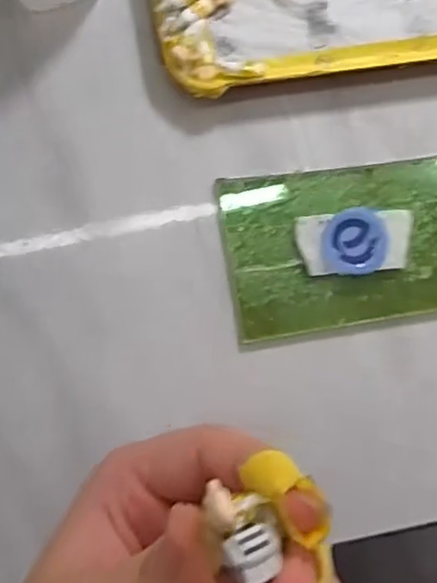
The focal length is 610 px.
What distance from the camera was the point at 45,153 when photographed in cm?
25.3

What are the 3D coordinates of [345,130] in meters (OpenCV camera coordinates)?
(0.054, -0.070, 0.269)

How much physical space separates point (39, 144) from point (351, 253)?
13.9cm

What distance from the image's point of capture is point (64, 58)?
255mm

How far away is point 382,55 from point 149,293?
0.472 feet

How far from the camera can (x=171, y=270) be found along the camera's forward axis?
0.836 feet

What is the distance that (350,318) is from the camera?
0.263 m

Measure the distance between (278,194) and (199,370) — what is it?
81 millimetres

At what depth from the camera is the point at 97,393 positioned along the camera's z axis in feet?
0.824

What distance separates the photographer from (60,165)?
0.253 m

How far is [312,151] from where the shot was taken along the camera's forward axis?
267mm

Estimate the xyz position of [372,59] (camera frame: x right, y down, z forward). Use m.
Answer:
(0.066, -0.101, 0.267)

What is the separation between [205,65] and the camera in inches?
10.03

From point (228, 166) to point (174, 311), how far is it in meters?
0.066

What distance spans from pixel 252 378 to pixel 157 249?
0.066 m

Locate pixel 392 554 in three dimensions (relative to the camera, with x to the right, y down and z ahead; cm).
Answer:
(10.9, 16.6, 41.5)

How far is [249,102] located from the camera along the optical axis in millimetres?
260

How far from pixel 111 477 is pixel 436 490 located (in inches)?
5.77
